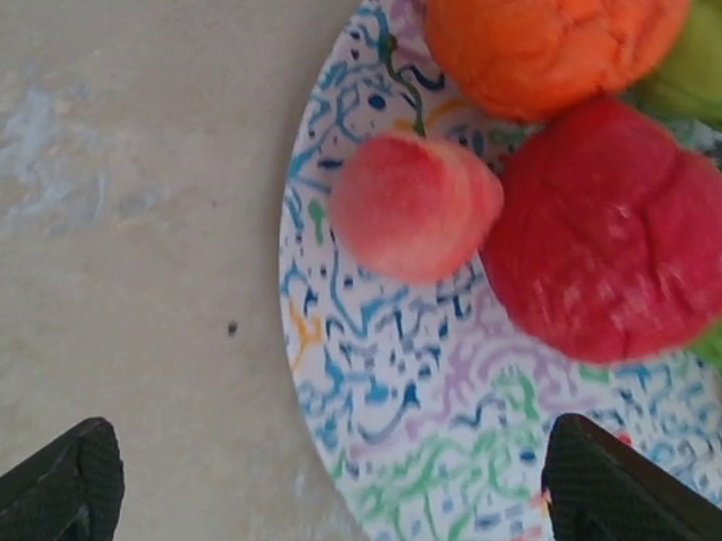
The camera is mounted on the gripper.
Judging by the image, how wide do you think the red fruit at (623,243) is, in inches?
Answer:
2.5 in
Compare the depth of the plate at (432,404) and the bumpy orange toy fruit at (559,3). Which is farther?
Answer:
The plate
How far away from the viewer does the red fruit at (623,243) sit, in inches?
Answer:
5.4 in
